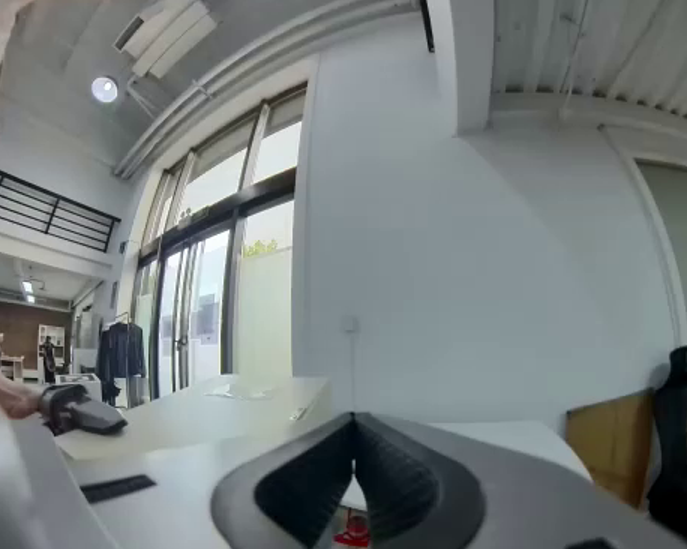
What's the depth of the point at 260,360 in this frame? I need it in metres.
1.79
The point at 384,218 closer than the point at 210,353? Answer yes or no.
Yes
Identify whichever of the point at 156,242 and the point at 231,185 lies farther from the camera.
point at 156,242
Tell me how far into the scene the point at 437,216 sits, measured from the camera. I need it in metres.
1.18
